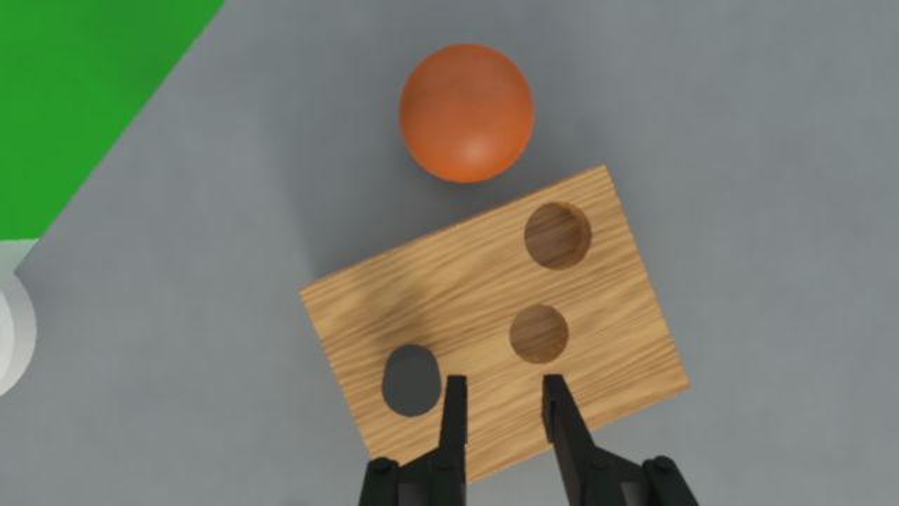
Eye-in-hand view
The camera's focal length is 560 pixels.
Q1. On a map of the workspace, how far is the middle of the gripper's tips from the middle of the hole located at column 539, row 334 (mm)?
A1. 33 mm

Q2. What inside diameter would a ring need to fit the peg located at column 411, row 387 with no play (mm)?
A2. 26 mm

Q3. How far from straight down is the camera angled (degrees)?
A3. 5 degrees

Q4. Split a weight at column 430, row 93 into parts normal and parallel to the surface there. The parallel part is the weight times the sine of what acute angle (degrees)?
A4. 36 degrees

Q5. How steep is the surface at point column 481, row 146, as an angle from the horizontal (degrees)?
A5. 37 degrees

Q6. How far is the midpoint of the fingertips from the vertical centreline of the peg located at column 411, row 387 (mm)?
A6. 34 mm

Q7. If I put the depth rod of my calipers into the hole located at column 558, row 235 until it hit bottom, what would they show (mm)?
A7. 20 mm

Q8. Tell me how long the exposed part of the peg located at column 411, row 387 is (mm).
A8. 28 mm

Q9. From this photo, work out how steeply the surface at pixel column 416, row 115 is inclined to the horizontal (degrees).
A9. 51 degrees

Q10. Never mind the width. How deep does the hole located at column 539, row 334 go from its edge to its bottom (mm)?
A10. 16 mm

